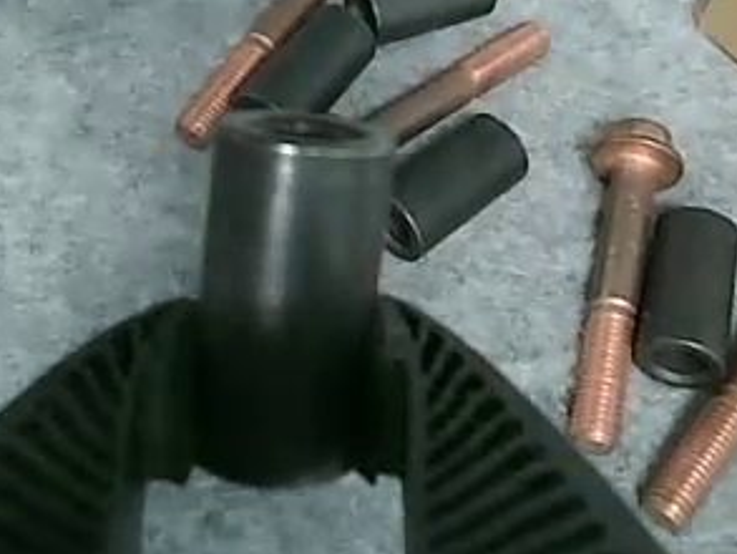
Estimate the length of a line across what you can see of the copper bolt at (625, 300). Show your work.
True size ≈ 7.2 cm
Edges: (613, 446), (640, 119)
Size in the image = sqrt((640 - 613)^2 + (446 - 119)^2) = 328 px
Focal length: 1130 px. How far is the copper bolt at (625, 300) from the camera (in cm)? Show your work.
Depth = focal length * true size / size in the image = 1130 * 7.2 / 328 = 24.8 cm
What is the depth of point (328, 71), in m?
0.26
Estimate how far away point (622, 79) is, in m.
0.28
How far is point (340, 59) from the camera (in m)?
0.26
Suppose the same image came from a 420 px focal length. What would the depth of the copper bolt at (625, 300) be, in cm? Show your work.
Depth = focal length * true size / size in the image = 420 * 7.2 / 328 = 9.2 cm
